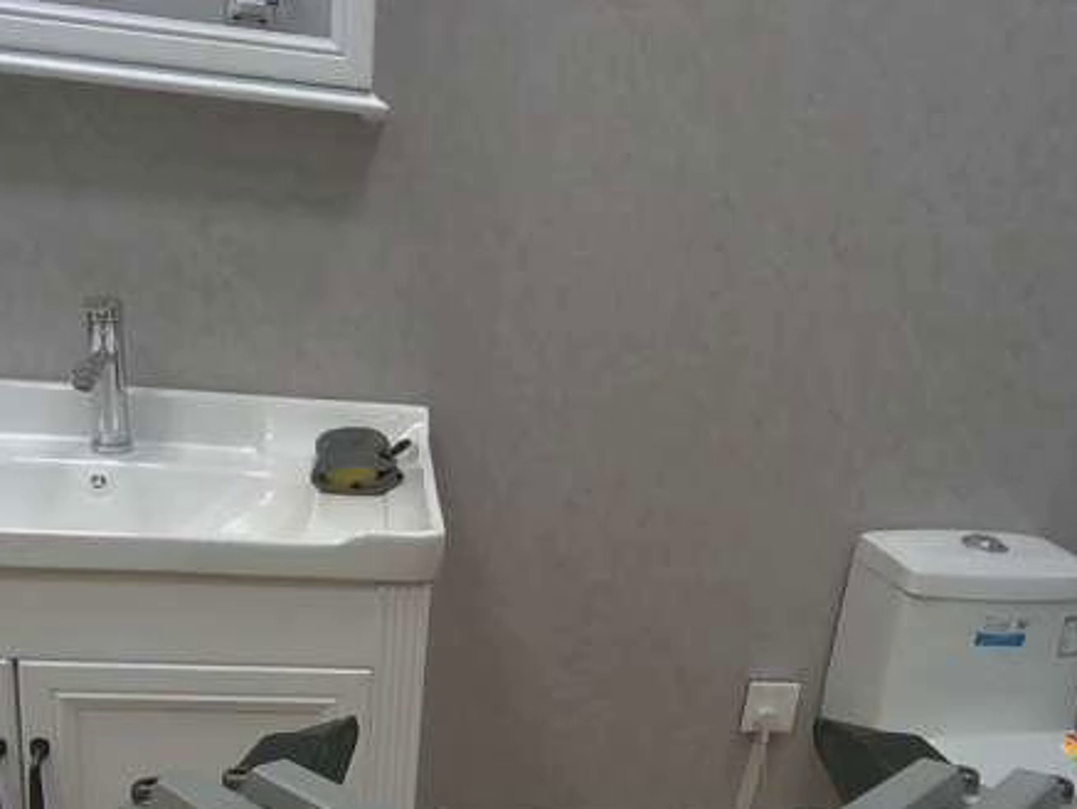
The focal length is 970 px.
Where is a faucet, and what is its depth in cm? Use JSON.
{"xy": [99, 373], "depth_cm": 112.0}
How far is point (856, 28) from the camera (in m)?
1.279
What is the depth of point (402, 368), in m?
1.330
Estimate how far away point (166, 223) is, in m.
1.226
